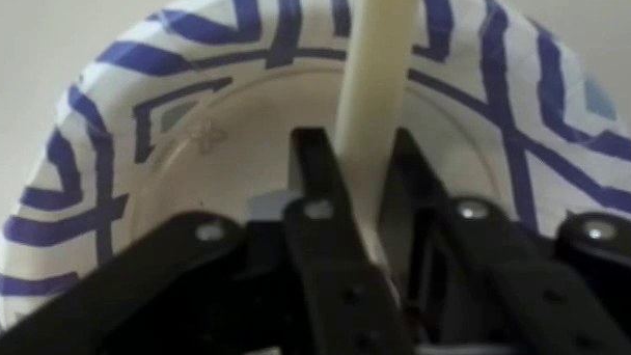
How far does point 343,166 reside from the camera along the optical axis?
15.9 cm

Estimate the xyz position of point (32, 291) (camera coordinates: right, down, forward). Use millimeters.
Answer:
(-64, 26, 170)

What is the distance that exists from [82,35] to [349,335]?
12.6 centimetres

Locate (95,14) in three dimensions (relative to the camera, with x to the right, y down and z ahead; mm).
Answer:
(-56, -42, 187)

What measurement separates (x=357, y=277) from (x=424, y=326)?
0.127 ft

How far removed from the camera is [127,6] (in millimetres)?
188

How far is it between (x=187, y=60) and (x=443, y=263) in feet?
0.22

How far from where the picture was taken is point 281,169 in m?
0.20

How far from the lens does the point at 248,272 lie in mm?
121

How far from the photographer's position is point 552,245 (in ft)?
0.43

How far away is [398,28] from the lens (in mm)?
143

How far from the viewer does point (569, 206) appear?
0.594ft

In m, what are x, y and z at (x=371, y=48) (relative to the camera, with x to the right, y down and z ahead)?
(0.010, -0.024, 0.144)

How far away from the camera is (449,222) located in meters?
0.13

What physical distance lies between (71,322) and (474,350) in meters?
0.05

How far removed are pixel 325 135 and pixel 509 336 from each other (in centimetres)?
7.3

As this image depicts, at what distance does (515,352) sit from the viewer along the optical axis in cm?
9.9

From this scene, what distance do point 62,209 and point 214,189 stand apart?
0.137ft
